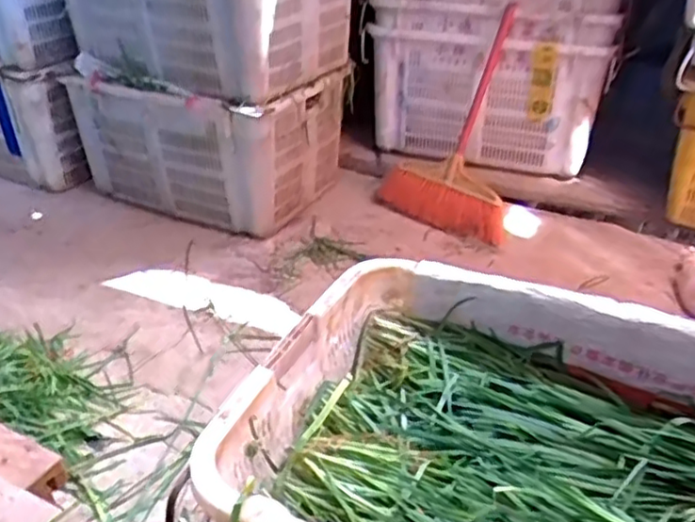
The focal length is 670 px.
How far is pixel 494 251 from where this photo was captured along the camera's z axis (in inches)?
64.59

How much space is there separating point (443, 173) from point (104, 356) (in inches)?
35.49

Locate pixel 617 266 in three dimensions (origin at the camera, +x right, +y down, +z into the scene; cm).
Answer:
(63.7, 1.2, 157.7)

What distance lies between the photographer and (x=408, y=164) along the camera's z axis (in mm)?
1728

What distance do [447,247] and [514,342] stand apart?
736mm

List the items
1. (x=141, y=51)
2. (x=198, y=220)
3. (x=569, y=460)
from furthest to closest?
(x=198, y=220)
(x=141, y=51)
(x=569, y=460)

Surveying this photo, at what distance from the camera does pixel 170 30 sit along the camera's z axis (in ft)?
4.699

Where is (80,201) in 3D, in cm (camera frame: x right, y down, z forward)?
(-70.7, -15.8, 176.9)

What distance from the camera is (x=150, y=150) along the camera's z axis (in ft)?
5.271

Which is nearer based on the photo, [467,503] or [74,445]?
[467,503]

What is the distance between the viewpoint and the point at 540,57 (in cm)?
159.9

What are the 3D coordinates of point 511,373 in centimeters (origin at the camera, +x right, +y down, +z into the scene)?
(21.4, 14.6, 87.0)

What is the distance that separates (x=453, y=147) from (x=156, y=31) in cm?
79.8

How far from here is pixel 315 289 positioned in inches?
57.96

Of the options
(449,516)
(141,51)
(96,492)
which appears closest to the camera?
(449,516)

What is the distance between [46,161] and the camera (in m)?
1.757

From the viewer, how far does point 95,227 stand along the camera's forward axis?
1.668 m

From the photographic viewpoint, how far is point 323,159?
171.8 cm

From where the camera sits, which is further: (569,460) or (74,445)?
(74,445)

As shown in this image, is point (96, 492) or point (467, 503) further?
point (96, 492)

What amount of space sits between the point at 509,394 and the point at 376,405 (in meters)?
0.166

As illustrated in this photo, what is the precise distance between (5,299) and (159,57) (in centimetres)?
63.3

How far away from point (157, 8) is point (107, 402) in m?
0.818
